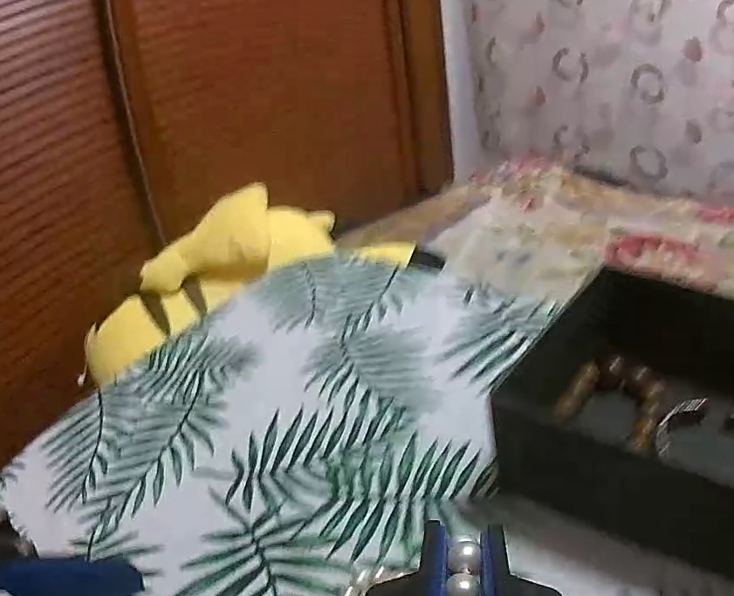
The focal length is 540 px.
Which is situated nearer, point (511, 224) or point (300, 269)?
point (300, 269)

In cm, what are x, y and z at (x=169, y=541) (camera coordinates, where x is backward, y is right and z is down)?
(-23.7, -10.3, 11.5)

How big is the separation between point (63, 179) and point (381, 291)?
711mm

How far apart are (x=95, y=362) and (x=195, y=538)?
505 millimetres

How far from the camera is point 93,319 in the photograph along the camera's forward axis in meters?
0.91

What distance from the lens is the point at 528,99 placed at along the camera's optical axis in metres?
2.10

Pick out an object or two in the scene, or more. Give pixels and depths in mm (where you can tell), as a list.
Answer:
- box (649, 509): 165 mm
- pearl necklace (462, 557)
- brown bead bracelet (610, 382)
- silver bangle (719, 439)

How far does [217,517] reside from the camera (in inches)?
9.63

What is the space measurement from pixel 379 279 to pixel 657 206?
43.04 inches

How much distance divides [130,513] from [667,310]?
309 mm

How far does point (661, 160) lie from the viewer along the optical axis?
1808 millimetres

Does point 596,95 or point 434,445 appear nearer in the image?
point 434,445

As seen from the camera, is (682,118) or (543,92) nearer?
(682,118)

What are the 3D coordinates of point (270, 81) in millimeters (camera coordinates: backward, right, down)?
(-1051, -213, -455)

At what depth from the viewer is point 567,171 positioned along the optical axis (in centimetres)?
140.0

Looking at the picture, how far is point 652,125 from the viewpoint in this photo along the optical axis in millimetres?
1775

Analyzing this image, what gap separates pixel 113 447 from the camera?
0.31 meters

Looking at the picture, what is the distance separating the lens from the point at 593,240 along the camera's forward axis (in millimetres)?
1100
